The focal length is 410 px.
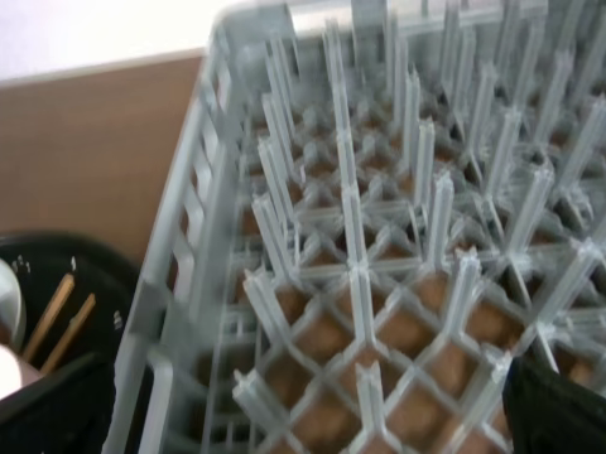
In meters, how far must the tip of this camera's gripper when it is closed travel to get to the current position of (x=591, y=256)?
0.17

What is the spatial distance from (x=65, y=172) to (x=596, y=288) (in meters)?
0.51

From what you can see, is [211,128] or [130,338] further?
[211,128]

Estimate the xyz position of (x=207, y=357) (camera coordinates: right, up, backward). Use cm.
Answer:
(-6.3, -8.6, -27.1)

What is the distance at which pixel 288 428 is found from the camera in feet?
0.79

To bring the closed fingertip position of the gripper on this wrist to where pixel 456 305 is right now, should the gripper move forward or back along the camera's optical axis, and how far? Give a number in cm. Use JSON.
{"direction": "forward", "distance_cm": 13.3}

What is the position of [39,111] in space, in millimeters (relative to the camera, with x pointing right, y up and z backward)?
(-363, 159, -563)

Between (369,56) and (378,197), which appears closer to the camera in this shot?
(378,197)

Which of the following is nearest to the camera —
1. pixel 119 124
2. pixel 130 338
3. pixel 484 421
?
pixel 130 338

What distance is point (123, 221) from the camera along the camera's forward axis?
0.39 m

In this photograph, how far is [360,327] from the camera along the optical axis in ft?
0.82

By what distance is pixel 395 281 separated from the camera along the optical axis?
273mm

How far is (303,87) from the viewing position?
1.543 ft

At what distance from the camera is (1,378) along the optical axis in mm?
207

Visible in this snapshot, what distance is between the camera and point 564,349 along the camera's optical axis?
0.25 metres

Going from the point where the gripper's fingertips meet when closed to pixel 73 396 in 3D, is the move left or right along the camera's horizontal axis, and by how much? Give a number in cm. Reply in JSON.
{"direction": "left", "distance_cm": 4.5}

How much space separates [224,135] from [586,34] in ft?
1.33

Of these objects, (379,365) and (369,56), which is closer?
(379,365)

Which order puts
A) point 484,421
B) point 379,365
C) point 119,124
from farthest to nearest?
1. point 119,124
2. point 379,365
3. point 484,421

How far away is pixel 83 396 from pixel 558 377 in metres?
0.09

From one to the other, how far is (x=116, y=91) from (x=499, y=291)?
0.54m

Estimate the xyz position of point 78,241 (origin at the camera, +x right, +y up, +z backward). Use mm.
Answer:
(-192, -12, -352)

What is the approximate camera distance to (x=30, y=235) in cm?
36.7

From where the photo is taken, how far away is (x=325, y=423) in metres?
0.25

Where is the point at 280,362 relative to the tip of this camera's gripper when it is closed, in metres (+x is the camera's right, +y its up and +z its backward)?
(-0.015, -0.056, -0.179)

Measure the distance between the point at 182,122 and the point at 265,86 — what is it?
109 millimetres

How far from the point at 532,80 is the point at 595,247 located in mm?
210
